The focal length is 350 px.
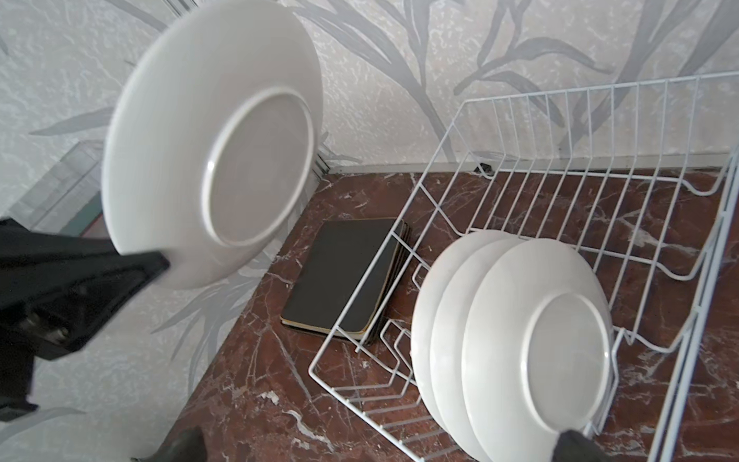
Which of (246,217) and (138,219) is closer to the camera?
(138,219)

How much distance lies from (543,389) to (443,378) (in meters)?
0.079

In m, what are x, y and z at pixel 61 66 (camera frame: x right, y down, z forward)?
(-0.501, -0.251, 0.593)

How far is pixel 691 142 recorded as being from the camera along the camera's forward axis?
45.2cm

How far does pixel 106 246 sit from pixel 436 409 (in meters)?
0.266

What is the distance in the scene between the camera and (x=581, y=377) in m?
0.298

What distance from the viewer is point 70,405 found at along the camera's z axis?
631 mm

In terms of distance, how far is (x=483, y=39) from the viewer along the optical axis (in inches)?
19.27

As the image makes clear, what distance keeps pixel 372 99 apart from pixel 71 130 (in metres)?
0.521

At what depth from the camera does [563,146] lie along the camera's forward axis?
551 mm

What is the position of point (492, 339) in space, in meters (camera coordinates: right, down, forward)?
(0.095, 0.079, 0.269)

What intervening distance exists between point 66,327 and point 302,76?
206 millimetres

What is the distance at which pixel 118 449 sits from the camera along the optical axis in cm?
68.7

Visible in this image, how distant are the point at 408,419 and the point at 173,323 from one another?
0.552 metres

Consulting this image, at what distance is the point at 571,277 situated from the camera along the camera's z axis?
11.71 inches

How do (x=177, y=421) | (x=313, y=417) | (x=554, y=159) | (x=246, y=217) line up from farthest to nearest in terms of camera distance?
1. (x=177, y=421)
2. (x=554, y=159)
3. (x=313, y=417)
4. (x=246, y=217)

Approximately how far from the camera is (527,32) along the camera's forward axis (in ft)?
1.494

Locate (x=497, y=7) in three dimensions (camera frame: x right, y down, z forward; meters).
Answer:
(0.161, -0.261, 0.448)

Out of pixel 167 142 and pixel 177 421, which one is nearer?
pixel 167 142

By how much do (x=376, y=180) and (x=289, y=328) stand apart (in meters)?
0.349

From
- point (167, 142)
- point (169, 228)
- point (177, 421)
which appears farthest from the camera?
point (177, 421)

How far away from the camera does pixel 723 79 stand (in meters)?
0.390

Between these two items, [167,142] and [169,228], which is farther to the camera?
[169,228]
